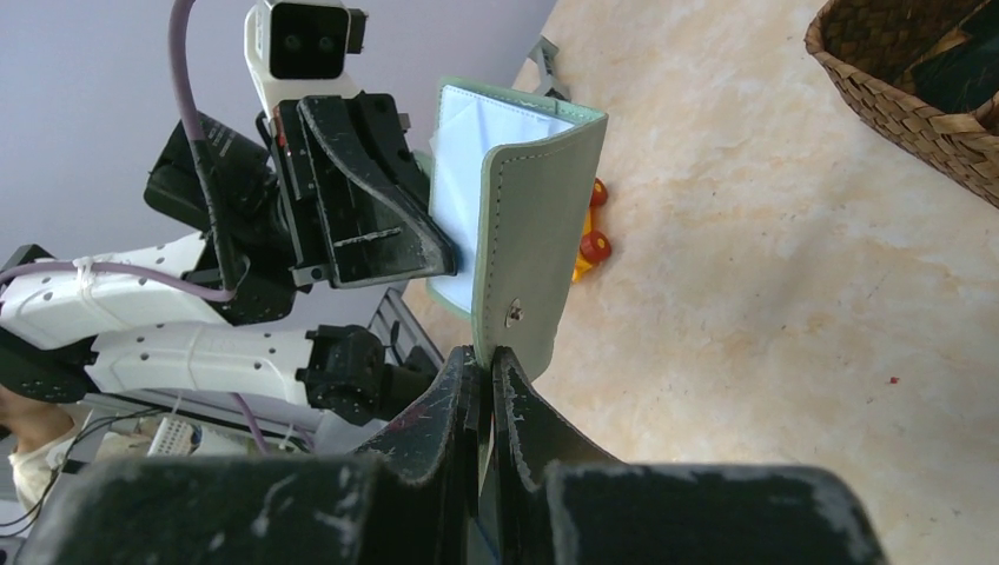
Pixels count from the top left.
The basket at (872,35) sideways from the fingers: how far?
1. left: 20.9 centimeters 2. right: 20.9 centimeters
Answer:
2
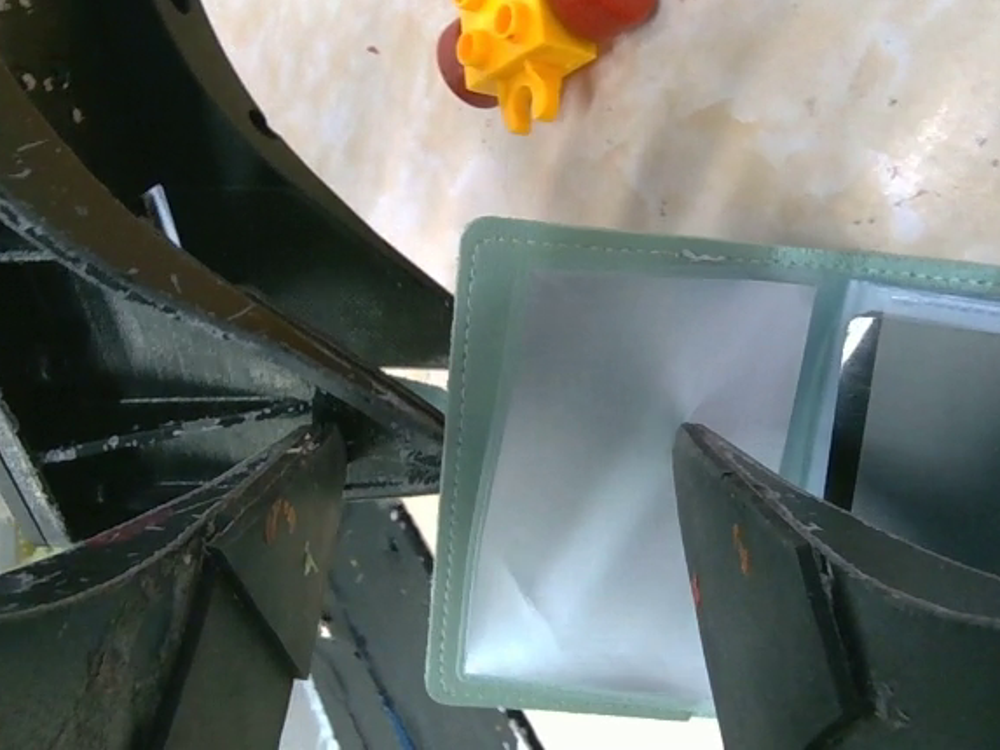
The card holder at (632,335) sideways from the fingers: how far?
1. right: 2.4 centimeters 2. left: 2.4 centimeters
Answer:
1
